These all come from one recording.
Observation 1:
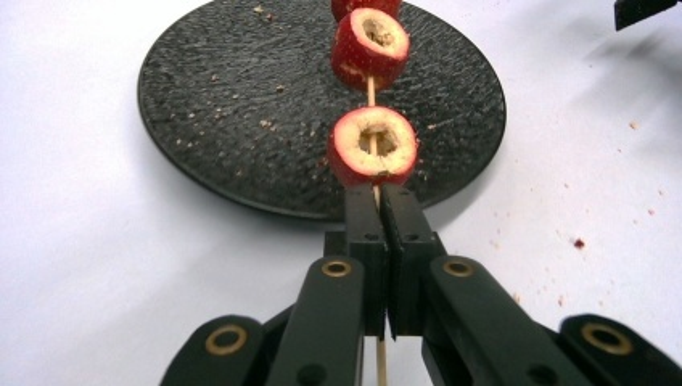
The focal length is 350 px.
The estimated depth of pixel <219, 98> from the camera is 7.7 in.
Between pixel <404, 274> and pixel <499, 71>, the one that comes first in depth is pixel <404, 274>.
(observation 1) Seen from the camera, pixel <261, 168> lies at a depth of 6.6 in.
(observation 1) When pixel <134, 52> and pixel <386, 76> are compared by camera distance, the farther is pixel <134, 52>.
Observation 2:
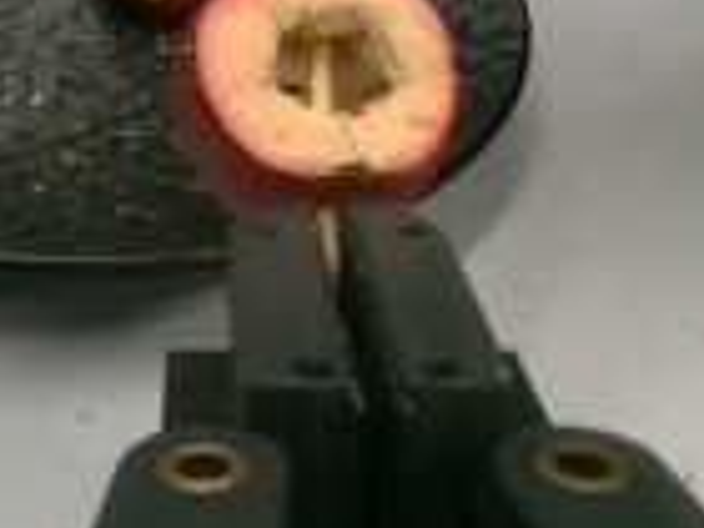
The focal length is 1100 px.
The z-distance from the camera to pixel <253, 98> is 4.8 in.
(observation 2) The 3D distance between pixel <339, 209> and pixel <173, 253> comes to 2.8 in.
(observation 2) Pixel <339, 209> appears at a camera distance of 4.7 in.
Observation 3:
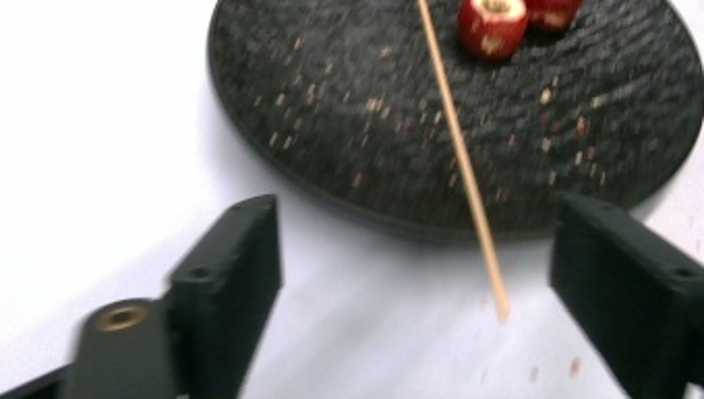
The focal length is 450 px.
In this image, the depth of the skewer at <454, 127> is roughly 7.1 in.
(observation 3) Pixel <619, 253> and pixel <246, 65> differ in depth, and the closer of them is pixel <619, 253>.
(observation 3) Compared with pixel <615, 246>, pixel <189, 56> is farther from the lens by 5.4 in.
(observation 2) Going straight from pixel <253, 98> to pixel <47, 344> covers 3.5 in.
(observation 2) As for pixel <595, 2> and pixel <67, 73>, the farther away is pixel <595, 2>.
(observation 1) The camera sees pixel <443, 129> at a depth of 7.8 in.
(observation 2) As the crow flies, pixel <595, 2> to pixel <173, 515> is 11.0 in.
